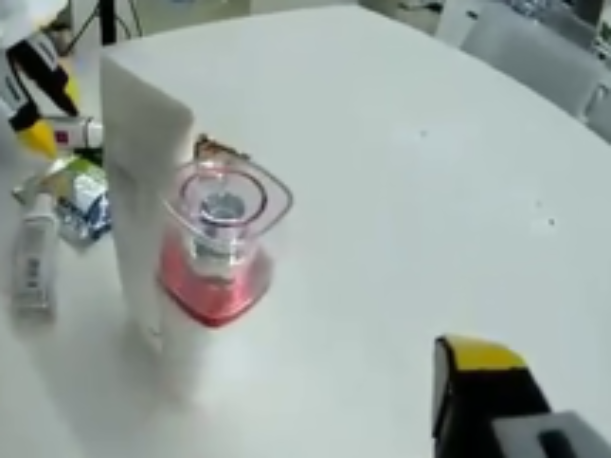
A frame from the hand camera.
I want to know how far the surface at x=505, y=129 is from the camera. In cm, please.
61.0 centimetres
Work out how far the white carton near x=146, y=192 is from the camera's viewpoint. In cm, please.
14.1 centimetres
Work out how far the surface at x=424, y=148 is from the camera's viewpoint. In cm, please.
49.5 centimetres
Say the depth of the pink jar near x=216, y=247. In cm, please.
12.3 centimetres
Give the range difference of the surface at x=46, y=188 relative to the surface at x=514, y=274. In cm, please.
-6.8 centimetres
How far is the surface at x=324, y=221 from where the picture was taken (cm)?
36.1 centimetres
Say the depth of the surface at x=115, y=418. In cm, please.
19.9 centimetres
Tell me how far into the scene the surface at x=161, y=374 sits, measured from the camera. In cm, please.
22.8 centimetres
